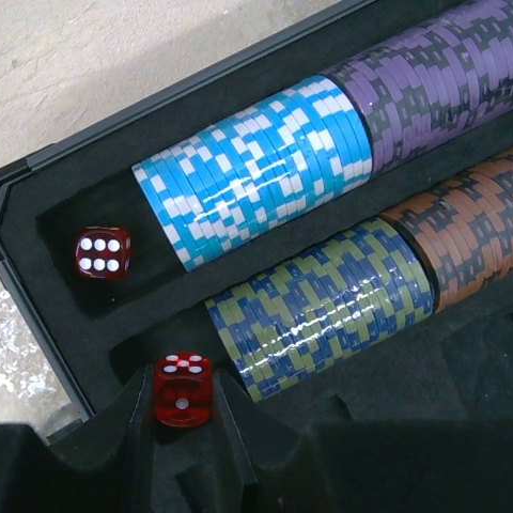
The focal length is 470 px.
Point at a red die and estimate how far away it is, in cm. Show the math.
Pixel: (184, 368)
Edge pixels: (183, 353), (183, 426)
Size in pixels = 426 - 353 = 73 px
True size ≈ 2.2 cm
Depth = focal length × true size / size in pixels = 470 × 2.2 / 73 = 14.2 cm
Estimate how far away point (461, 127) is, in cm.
14.9
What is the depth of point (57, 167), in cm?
15.2
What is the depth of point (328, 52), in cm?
15.2
